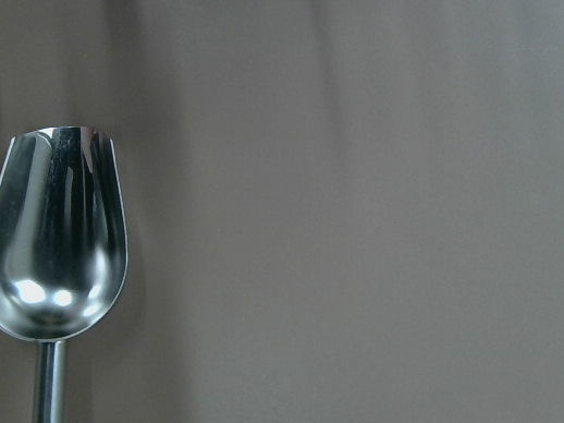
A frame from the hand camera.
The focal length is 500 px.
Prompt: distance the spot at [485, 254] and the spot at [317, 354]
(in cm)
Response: 15 centimeters

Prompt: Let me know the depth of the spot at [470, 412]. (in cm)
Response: 38 centimeters

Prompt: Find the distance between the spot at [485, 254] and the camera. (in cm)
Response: 38 centimeters

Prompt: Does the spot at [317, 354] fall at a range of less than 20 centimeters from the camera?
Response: no

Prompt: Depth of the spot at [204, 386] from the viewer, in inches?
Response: 15 inches

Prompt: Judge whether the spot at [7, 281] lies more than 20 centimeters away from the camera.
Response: yes

